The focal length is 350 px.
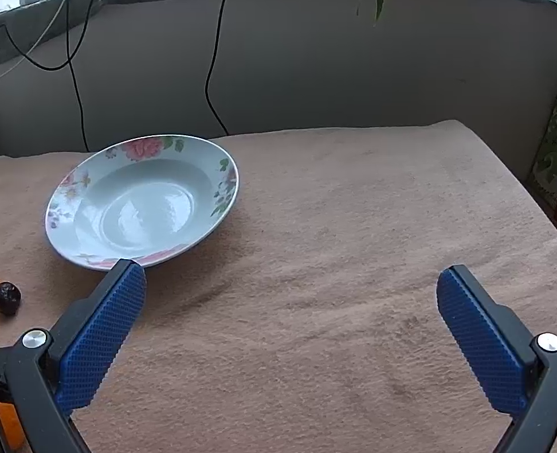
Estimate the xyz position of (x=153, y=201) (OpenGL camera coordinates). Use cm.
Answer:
(-11.7, 2.1, -31.7)

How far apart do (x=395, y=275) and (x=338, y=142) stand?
0.189 metres

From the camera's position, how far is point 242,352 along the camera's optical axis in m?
0.213

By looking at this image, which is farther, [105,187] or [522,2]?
[522,2]

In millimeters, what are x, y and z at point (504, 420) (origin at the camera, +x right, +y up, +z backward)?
(133, -126, -159)

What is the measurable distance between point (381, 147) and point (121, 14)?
0.400 m

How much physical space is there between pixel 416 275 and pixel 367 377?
91mm

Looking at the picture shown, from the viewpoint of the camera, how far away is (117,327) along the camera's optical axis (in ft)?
0.301

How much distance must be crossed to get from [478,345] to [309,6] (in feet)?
1.574

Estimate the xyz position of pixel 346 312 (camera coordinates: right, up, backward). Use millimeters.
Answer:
(45, -59, -231)

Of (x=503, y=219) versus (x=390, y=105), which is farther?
(x=390, y=105)

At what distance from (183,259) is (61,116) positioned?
416 millimetres

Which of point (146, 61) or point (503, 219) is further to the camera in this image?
point (146, 61)

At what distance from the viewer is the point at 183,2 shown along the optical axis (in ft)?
1.310

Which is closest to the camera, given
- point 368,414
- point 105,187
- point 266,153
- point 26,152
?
point 368,414

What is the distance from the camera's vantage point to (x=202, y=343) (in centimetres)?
21.8

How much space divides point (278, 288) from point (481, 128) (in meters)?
0.569

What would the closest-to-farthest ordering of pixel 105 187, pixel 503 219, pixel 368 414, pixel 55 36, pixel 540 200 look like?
pixel 368 414
pixel 503 219
pixel 105 187
pixel 55 36
pixel 540 200

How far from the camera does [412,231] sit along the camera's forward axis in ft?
0.925

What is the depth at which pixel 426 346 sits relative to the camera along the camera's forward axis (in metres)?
0.204

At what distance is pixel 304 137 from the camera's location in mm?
394

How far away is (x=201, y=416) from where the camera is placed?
18.1cm

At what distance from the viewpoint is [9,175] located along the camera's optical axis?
1.175 feet
